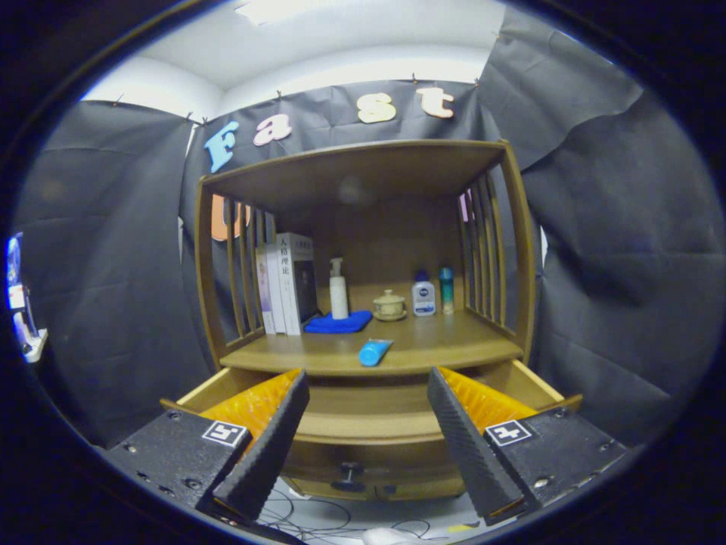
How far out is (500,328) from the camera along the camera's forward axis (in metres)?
0.408

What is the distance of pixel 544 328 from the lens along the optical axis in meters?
0.810

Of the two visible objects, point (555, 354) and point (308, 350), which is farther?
point (555, 354)

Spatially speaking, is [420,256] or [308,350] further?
[420,256]

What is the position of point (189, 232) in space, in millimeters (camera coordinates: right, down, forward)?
(-932, -247, 1041)

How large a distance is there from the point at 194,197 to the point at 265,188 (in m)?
0.982

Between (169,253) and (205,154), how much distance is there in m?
0.742

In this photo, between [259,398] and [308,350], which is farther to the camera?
[308,350]

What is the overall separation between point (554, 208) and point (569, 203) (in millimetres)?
99

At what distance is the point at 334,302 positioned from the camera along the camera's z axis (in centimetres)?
65.4

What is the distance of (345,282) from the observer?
67.0 centimetres

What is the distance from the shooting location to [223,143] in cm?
109.5

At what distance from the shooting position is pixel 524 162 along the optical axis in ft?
2.661

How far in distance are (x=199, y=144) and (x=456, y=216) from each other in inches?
64.30

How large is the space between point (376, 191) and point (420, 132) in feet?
2.444

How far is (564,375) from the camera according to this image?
59.7 centimetres

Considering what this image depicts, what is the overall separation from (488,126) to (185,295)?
6.331ft

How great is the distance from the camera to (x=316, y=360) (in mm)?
385

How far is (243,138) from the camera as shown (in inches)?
42.78

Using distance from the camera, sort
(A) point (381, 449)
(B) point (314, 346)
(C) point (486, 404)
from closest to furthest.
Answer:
(C) point (486, 404) < (A) point (381, 449) < (B) point (314, 346)

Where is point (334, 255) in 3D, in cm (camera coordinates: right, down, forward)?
(-8.2, -5.6, 69.7)

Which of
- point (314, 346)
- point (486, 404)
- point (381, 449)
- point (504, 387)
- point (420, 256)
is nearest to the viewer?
point (486, 404)

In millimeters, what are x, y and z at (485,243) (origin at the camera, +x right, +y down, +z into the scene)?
(258, -72, 468)
